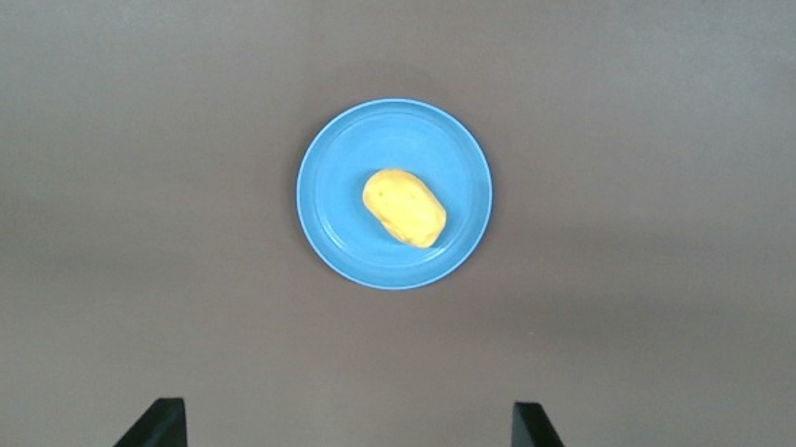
Held up at the same distance, which would hide a smaller area of the wall behind it, the blue plate near x=389, y=132 or the yellow potato?
the yellow potato

If you wanted to hide one of these under the other, which would go on top, the yellow potato or the blue plate near x=389, y=132?
the blue plate

